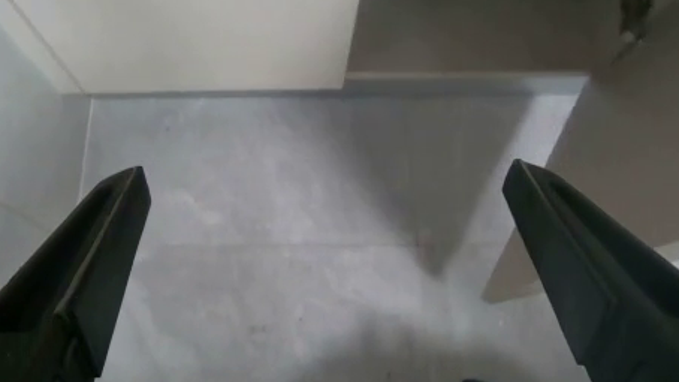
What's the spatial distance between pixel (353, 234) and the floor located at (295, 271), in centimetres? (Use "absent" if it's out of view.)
11.3
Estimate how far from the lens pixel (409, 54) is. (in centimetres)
74.0
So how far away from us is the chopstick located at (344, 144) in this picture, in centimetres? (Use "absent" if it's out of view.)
absent
